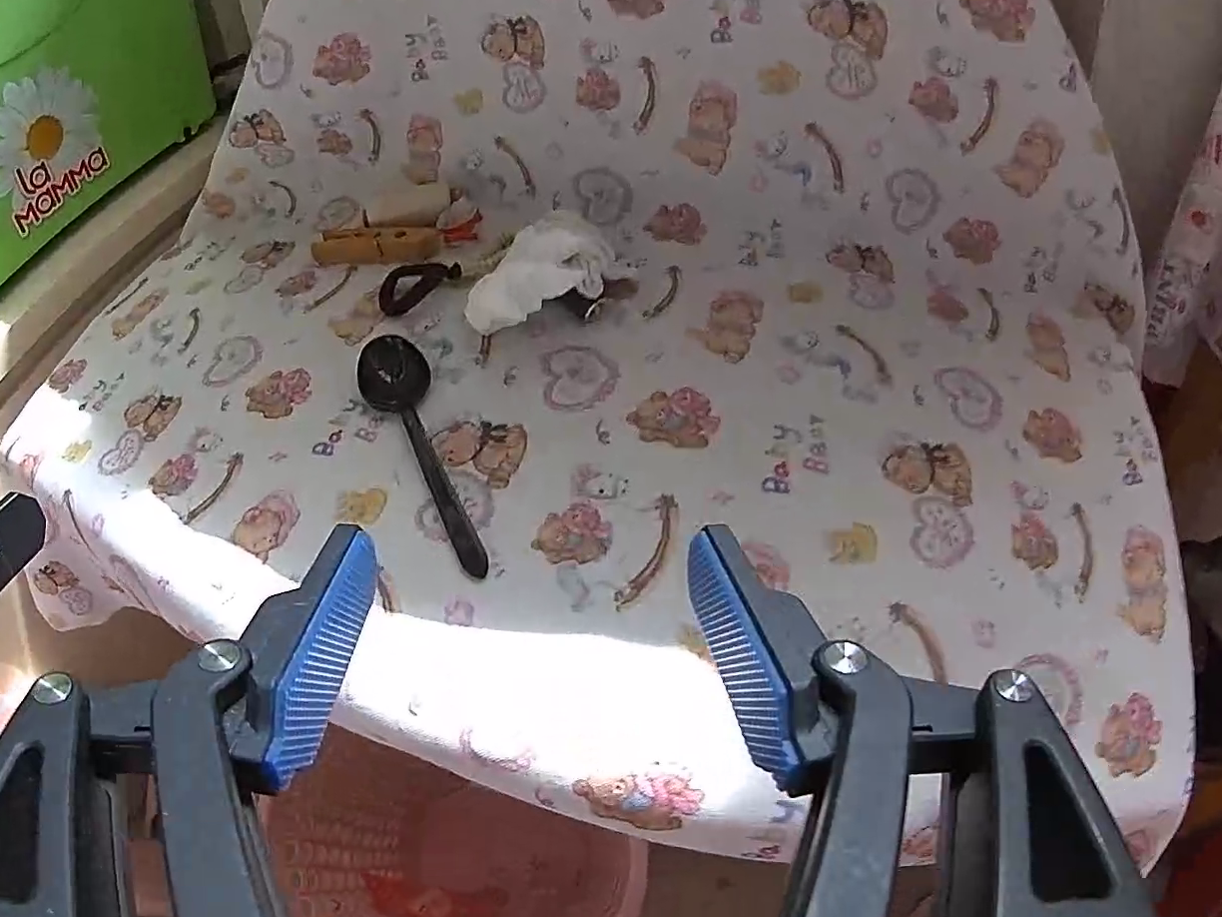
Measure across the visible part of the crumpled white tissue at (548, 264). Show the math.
Actual span ≈ 6.3 cm
Edges: (470, 290), (608, 245)
Span in pixels = √((608 − 470)² + (290 − 245)²) = 145 px
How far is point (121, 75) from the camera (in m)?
0.383
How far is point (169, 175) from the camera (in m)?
0.438
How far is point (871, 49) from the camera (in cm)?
21.7
